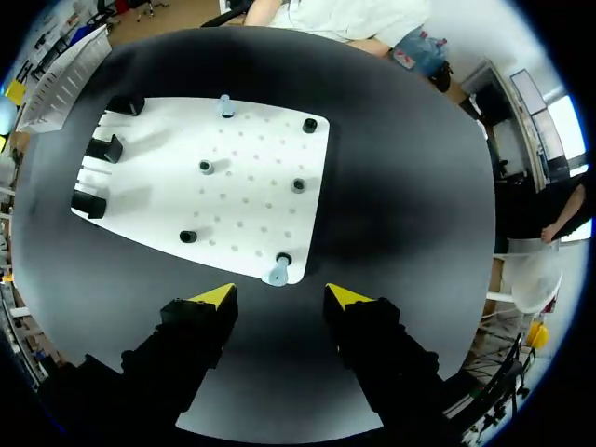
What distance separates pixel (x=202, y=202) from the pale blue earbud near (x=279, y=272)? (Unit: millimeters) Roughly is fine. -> 88 mm
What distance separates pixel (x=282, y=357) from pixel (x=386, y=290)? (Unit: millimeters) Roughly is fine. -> 123 mm
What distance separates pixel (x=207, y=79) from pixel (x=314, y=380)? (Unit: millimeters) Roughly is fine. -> 361 mm
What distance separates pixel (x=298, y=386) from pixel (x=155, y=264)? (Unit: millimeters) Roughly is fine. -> 192 mm
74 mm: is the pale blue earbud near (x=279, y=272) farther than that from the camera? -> Yes
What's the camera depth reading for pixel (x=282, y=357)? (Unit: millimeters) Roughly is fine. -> 156 mm
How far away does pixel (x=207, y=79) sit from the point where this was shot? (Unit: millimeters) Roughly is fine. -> 179 mm
